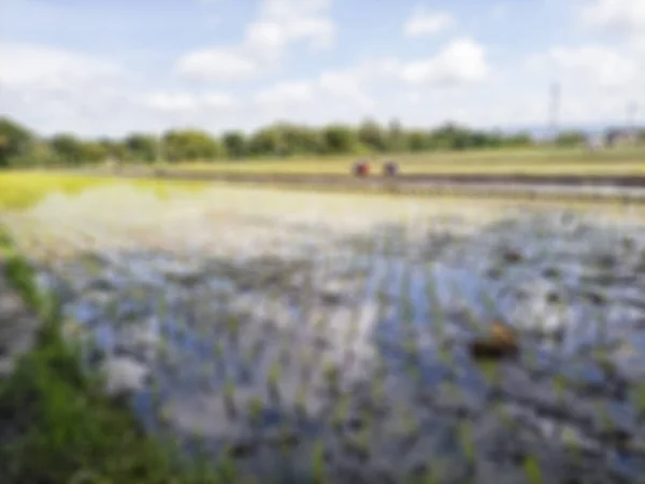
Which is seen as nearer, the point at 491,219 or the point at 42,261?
the point at 42,261

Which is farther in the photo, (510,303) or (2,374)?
(510,303)

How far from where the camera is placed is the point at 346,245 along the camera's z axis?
9.34 m

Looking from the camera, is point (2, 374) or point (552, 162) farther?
point (552, 162)

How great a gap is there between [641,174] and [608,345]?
13.8m

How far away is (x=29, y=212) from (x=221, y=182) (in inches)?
474

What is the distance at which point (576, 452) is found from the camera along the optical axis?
2.96 metres

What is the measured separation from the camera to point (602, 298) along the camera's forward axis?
18.6 ft

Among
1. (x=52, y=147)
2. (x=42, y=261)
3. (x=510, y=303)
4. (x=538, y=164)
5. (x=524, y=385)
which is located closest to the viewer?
(x=524, y=385)

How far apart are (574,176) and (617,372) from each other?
15221 millimetres

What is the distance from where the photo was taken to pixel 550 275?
6742 millimetres

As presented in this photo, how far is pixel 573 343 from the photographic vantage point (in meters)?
4.48

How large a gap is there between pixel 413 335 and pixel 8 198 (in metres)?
18.7

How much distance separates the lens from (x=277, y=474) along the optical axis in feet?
9.56

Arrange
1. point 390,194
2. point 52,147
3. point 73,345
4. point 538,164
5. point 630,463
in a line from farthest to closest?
1. point 52,147
2. point 538,164
3. point 390,194
4. point 73,345
5. point 630,463

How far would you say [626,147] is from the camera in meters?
37.3

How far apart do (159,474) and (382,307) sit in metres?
3.31

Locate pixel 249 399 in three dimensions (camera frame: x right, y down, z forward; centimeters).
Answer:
(-49, 107, 371)

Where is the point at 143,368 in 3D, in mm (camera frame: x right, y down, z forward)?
(-1403, 990, 4289)

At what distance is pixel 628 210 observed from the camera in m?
11.7

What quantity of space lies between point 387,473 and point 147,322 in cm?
334

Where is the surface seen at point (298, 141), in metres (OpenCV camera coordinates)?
(-2.61, -10.85, 59.06)

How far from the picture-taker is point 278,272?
742cm
